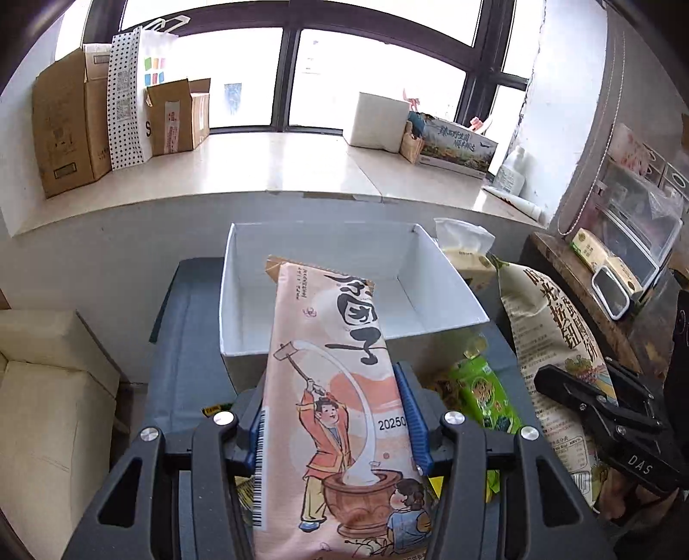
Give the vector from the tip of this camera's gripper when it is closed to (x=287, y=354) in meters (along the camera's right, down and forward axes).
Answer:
(-0.021, -0.012, -0.028)

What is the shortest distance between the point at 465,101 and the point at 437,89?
0.128 m

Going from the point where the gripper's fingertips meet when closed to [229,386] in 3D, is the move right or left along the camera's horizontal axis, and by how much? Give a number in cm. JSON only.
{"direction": "left", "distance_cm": 13.7}

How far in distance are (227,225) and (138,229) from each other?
0.587 feet

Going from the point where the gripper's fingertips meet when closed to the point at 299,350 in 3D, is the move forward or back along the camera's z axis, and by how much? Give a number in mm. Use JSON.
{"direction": "back", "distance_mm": 24}

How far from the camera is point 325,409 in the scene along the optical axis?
89 mm

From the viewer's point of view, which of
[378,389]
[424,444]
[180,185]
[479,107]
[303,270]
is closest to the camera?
[424,444]

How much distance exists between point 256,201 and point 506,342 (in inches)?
20.06

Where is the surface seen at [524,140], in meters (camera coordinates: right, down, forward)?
(0.598, -0.513, 0.587)

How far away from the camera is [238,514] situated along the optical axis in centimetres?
4.7

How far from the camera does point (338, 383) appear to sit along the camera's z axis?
3.89 inches

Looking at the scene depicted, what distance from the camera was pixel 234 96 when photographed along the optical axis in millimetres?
655

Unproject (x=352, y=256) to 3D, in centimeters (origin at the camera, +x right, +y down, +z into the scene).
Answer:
(2.0, -6.6, 41.7)

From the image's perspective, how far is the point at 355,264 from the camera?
43.1cm

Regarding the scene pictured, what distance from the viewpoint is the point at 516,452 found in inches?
2.34

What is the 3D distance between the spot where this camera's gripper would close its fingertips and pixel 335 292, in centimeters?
4.1

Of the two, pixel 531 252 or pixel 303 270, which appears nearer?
pixel 303 270

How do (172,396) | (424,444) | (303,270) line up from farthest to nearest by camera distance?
(172,396), (303,270), (424,444)

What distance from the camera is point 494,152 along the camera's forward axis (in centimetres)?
69.7

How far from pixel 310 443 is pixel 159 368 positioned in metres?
0.317

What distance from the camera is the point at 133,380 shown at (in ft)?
2.309

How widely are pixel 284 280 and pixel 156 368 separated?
284 mm

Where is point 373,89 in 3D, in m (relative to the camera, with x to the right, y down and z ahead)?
(0.120, -0.756, 0.735)

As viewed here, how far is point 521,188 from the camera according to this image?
2.114 feet

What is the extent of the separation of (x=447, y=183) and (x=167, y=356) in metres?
0.718

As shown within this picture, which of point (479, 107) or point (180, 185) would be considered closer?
point (180, 185)

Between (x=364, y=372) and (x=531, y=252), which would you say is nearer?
(x=364, y=372)
